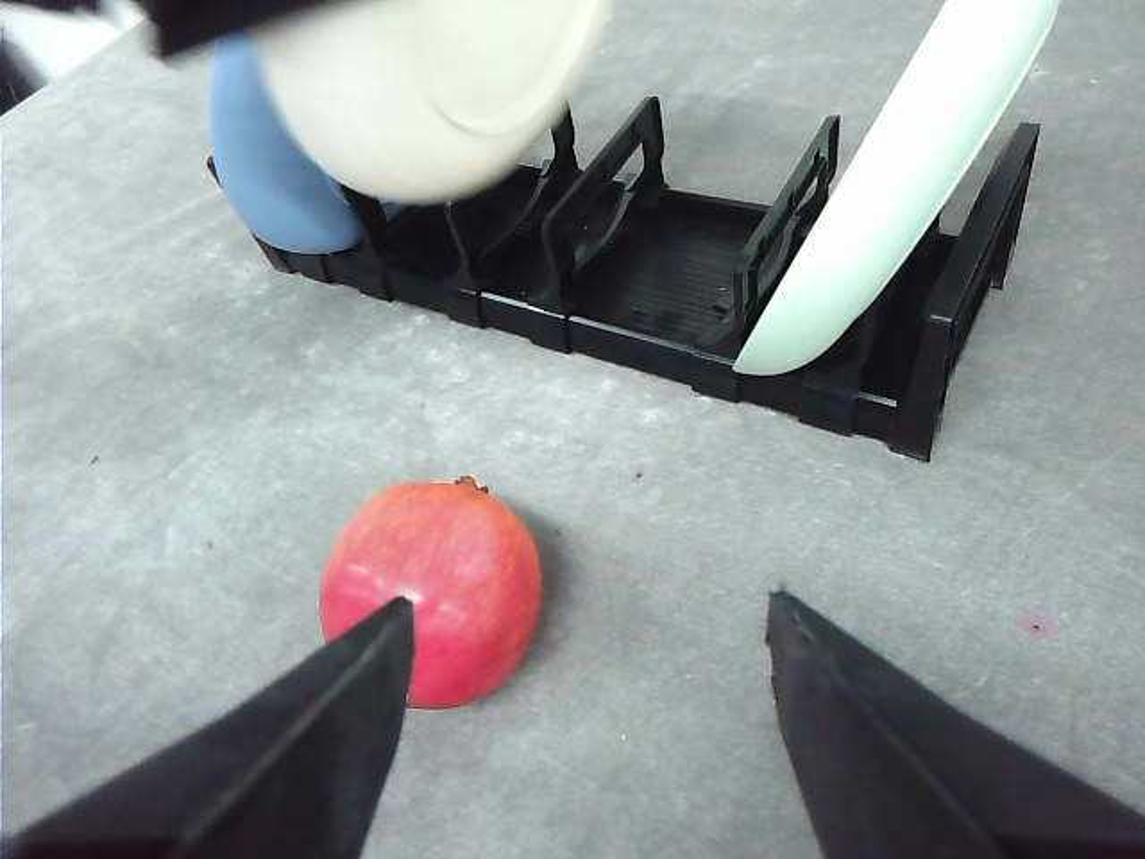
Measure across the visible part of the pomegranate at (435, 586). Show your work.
Real size ≈ 7.7 cm
Edge pixels: (351, 520), (523, 655)
Apparent size = √((523 - 351)² + (655 - 520)²) = 219 px
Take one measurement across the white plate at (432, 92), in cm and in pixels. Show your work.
Real size ≈ 10.2 cm
Edge pixels: (274, 102), (566, 102)
Apparent size = 566 - 274 = 292 px
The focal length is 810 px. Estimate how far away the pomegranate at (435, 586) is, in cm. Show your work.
Distance from the camera = focal length × real size / apparent size = 810 × 7.7 / 219 = 28.5 cm
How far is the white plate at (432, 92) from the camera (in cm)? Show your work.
Distance from the camera = focal length × real size / apparent size = 810 × 10.2 / 292 = 28.3 cm
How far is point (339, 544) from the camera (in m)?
0.28
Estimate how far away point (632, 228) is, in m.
0.44
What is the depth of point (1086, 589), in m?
0.28
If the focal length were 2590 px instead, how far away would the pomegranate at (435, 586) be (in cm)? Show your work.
Distance from the camera = focal length × real size / apparent size = 2590 × 7.7 / 219 = 91.1 cm
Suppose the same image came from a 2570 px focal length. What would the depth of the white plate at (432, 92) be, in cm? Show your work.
Distance from the camera = focal length × real size / apparent size = 2570 × 10.2 / 292 = 89.8 cm
